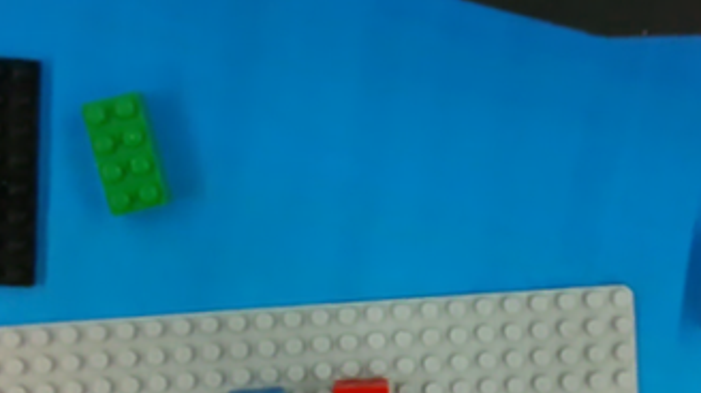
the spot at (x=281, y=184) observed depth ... 28.0 cm
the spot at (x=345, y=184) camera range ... 28.0 cm
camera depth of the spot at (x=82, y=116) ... 27.2 cm
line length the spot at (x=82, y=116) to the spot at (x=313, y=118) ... 6.4 cm
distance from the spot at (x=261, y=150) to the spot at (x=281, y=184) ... 1.1 cm
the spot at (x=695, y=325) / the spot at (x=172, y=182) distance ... 15.9 cm
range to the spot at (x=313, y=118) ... 27.9 cm
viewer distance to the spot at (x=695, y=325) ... 28.2 cm
